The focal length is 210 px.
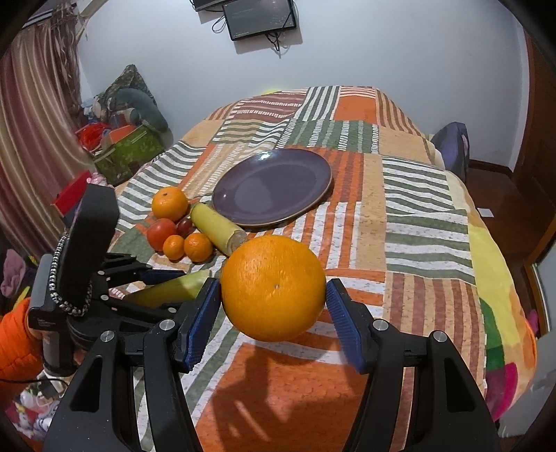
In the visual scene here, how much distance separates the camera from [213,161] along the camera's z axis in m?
0.46

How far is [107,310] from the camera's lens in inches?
4.59

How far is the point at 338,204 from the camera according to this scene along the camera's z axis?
0.882ft

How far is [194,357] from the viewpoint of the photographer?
6.8 centimetres

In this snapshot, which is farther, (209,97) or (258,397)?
(209,97)

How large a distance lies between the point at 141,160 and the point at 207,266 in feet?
4.91

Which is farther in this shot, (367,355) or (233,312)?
(233,312)

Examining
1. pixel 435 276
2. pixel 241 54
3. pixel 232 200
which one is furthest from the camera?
pixel 241 54

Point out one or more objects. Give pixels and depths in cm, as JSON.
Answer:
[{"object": "patchwork cloth", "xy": [427, 195], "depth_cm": 26.1}]

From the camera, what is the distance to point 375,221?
0.23 meters

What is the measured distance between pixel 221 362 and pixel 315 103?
629mm

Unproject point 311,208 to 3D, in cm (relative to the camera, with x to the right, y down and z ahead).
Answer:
(5.2, -2.8, 27.4)

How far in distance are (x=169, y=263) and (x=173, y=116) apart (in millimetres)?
1568

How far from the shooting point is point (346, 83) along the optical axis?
1.02 m

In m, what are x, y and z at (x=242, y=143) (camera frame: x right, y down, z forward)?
(-0.068, -0.206, 0.477)

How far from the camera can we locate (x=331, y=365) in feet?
0.46

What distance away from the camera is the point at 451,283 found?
0.16m

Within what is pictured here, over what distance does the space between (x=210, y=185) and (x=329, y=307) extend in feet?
1.12
